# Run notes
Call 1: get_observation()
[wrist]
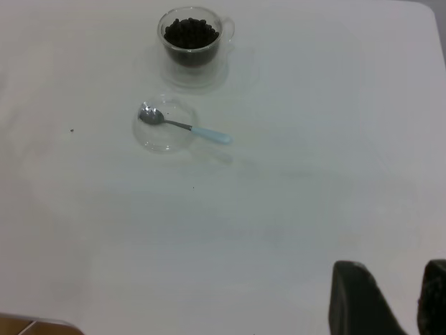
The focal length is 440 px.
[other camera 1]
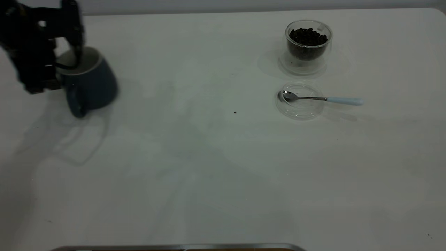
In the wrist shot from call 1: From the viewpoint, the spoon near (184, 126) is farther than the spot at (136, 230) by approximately 8 cm.
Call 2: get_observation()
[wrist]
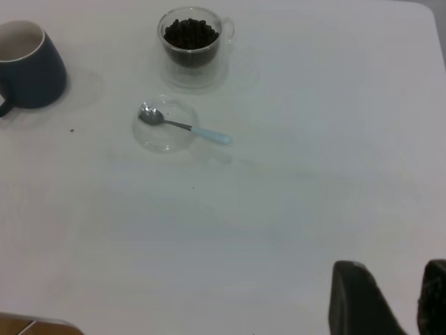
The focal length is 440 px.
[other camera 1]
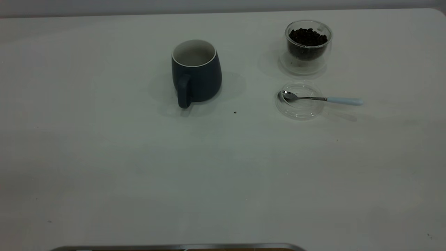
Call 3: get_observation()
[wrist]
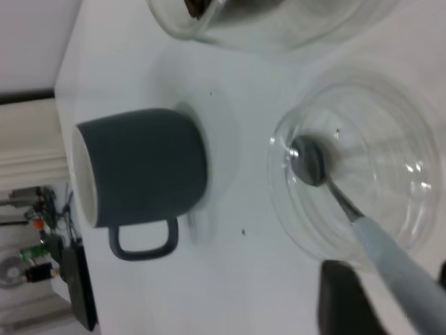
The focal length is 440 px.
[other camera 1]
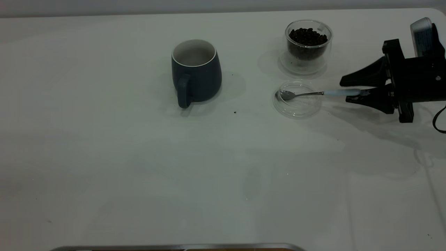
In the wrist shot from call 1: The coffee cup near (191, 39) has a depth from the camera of 59 cm.
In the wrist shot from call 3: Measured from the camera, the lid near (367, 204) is 20 cm away.
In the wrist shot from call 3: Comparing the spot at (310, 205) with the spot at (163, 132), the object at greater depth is the spot at (163, 132).
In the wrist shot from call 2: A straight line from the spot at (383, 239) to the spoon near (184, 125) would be 28 cm long.
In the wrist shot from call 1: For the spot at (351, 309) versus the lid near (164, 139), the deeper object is the lid near (164, 139).
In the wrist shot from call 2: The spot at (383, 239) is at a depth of 50 cm.
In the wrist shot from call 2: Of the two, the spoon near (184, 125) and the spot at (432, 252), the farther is the spoon near (184, 125).
